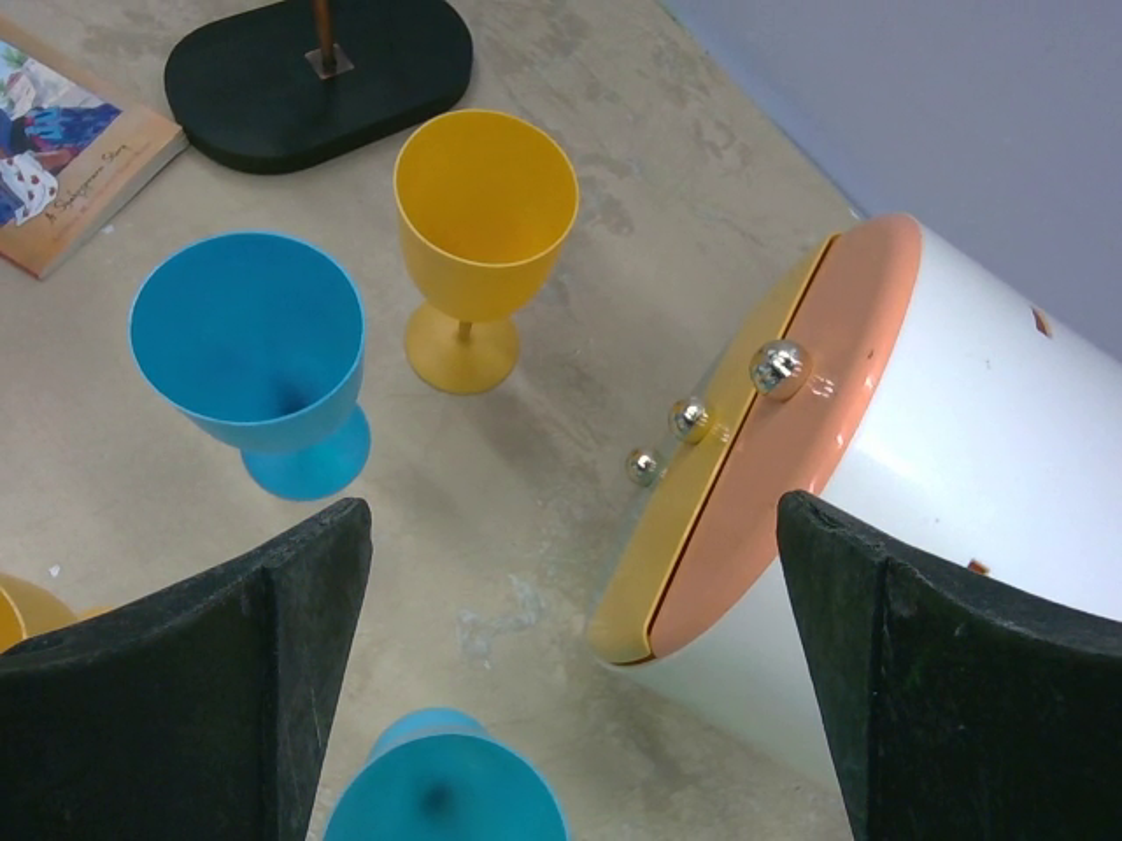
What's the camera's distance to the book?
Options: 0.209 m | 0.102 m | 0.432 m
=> 0.432 m
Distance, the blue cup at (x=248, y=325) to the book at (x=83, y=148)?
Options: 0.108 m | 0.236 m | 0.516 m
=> 0.236 m
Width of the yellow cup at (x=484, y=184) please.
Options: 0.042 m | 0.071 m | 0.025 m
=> 0.071 m
